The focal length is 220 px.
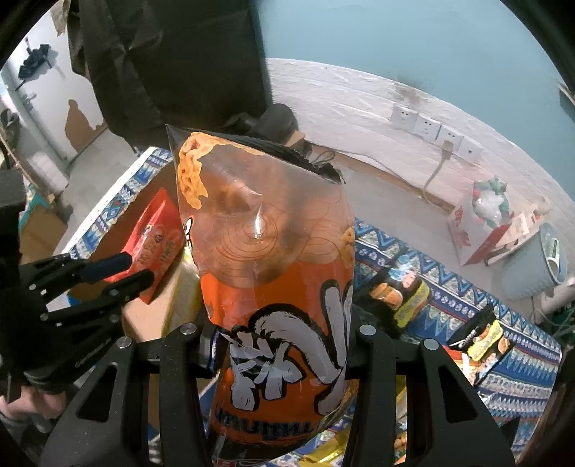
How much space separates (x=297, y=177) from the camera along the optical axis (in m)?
0.08

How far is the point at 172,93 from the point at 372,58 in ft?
1.97

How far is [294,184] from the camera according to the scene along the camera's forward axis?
0.08 meters

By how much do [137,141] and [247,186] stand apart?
0.81 m

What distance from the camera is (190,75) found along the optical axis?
0.49 metres

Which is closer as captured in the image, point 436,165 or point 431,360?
point 431,360

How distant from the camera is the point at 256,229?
0.232 ft

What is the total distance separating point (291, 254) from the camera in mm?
70

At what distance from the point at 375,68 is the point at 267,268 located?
733 millimetres

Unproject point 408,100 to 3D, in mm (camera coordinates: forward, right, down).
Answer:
(513, 405, -414)

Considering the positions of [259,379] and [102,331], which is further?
[102,331]

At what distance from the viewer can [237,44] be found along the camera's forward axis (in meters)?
0.53

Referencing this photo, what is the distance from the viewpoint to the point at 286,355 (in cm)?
6.5

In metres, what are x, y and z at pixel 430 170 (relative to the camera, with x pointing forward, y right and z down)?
(0.651, 0.556, -0.227)

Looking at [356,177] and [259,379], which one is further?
[356,177]

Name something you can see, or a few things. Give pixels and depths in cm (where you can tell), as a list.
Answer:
- big orange snack bag [266,252]: 6.9 cm
- white carton [478,230]

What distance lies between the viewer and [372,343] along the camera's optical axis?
2.77 inches

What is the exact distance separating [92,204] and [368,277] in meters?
1.53
